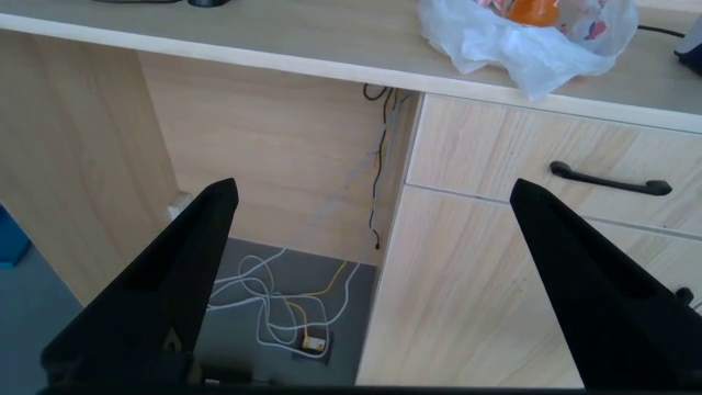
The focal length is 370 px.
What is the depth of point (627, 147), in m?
0.409
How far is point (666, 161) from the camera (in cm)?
41.1
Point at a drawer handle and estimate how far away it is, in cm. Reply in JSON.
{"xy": [656, 188], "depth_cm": 42.1}
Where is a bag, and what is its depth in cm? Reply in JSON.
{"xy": [544, 55], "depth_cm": 35.7}
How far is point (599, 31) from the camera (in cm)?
45.5
